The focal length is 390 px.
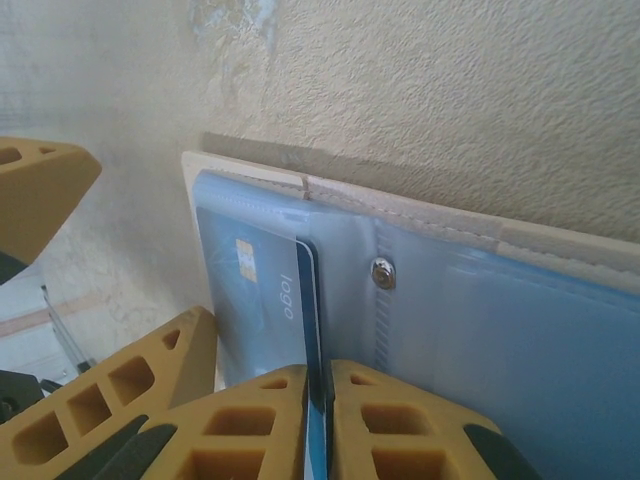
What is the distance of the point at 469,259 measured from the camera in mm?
67

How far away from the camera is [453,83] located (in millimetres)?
66

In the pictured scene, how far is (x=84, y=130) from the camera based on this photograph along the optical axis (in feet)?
0.740

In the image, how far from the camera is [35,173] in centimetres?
16.0

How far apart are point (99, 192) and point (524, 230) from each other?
242mm

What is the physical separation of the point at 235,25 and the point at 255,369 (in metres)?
0.099

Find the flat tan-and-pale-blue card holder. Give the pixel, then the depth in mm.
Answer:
(480, 300), 67 mm

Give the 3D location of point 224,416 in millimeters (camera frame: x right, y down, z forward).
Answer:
(-17, 33, 71)

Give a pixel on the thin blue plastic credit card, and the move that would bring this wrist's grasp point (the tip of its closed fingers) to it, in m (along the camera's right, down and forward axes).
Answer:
(250, 290), offset (-0.019, -0.019, 0.016)

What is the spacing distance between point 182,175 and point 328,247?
0.086 metres

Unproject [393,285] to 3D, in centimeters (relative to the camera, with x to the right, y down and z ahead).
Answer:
(1.5, 1.0, 8.0)

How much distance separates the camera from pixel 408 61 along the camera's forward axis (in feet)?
0.231

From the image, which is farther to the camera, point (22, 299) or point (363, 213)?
point (22, 299)

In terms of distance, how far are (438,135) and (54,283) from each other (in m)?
0.552

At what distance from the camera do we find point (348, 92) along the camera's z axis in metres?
0.082

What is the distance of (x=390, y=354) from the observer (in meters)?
0.086

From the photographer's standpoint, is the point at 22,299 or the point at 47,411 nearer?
the point at 47,411

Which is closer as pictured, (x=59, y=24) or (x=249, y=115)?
(x=249, y=115)

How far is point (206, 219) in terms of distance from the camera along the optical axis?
0.118m
